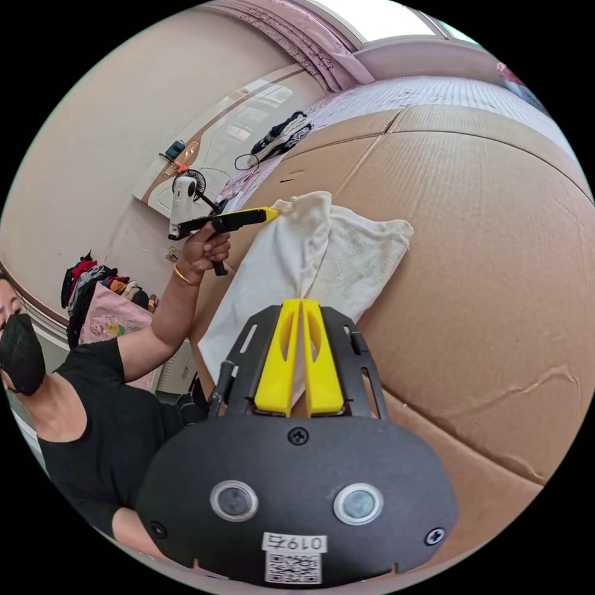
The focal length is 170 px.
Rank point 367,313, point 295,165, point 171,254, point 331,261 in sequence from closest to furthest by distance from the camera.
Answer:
point 367,313 → point 331,261 → point 295,165 → point 171,254

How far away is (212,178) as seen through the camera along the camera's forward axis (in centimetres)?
126.9

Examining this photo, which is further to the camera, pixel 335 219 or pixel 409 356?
pixel 335 219

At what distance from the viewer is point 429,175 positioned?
23.9cm

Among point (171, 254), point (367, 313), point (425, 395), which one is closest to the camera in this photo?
point (425, 395)

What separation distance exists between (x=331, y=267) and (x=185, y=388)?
2.07 meters

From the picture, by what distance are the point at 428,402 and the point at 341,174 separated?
560mm

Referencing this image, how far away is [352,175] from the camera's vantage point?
384mm

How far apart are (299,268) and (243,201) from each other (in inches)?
33.73

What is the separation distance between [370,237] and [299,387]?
26.5 centimetres

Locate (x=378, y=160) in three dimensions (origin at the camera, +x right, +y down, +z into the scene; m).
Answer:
(0.213, -0.384, 0.346)

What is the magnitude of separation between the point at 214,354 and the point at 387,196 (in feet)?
1.84

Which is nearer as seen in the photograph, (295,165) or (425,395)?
(425,395)

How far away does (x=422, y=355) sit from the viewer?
0.583 ft

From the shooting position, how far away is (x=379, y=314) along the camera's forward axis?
23.2 cm

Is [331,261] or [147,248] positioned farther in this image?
[147,248]

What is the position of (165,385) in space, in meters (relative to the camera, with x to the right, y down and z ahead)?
(-1.387, 0.842, 1.377)

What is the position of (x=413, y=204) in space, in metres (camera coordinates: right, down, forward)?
(0.209, -0.182, 0.249)

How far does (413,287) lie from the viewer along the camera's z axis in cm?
21.3

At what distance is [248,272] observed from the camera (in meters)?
0.44

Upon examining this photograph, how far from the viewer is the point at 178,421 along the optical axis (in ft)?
1.44

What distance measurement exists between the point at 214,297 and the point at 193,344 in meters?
0.20

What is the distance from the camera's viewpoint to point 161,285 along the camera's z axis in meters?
1.62
